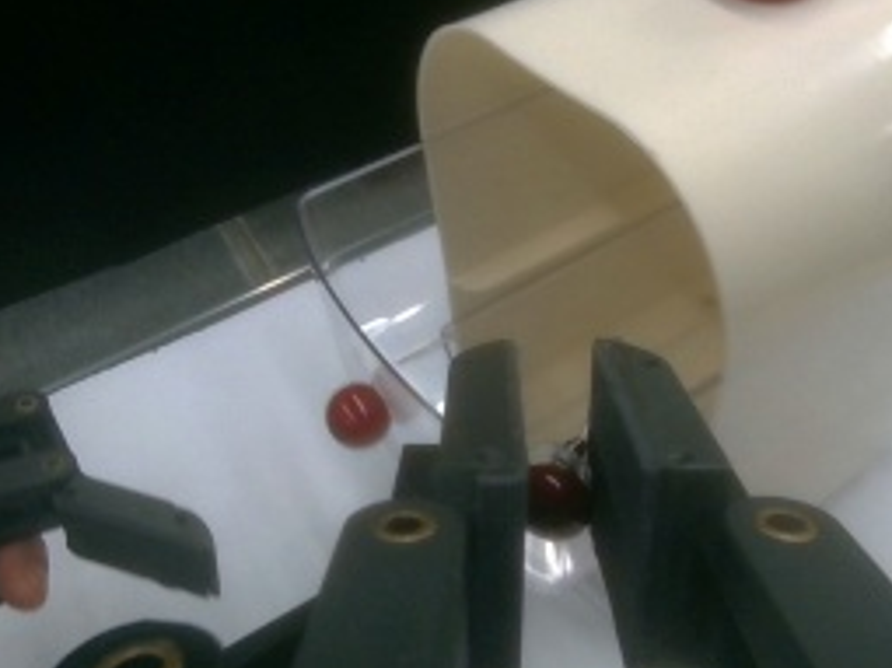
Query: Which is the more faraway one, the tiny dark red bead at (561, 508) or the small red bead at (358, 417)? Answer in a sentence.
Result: It would be the small red bead.
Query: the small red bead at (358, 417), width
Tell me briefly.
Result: The small red bead at (358, 417): about 1.6cm.
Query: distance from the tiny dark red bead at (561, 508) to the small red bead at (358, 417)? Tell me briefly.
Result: About 10.9cm, straight-line.
